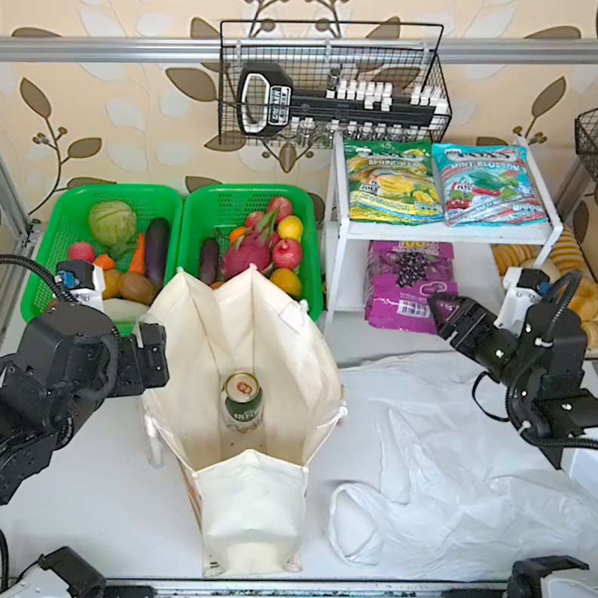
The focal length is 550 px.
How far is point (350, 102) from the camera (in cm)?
84.1
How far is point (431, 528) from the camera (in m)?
0.826
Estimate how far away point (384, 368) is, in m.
0.933
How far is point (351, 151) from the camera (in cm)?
84.5
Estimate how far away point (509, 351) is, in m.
0.693
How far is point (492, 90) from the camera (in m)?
0.999
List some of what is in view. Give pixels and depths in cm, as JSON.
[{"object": "teal red snack bag", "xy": [480, 184], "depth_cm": 77.8}, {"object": "yellow lemon", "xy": [289, 226], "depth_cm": 112.5}, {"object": "red apple", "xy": [287, 253], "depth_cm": 107.8}, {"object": "dark purple eggplant", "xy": [159, 232], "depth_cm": 116.4}, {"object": "yellow green snack bag", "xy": [389, 180], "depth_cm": 78.1}, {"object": "green cabbage", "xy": [113, 221], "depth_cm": 112.9}]
